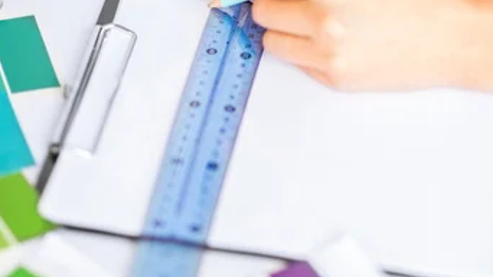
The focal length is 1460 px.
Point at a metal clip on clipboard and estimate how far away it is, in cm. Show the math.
Pixel: (91, 97)
Edge pixels: (41, 191), (123, 28)
Span in pixels = sqrt((123 - 41)^2 + (191 - 28)^2) = 182 px
True span ≈ 13.4 cm
Depth = focal length * true span / span in pixels = 1460 * 13.4 / 182 = 107.5 cm
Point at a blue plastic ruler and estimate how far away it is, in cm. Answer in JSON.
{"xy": [196, 156], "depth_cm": 104.2}
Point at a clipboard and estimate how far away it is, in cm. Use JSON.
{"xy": [121, 108], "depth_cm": 106.9}
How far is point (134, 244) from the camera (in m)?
1.004
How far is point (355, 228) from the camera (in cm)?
101.3
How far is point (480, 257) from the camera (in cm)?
100.6
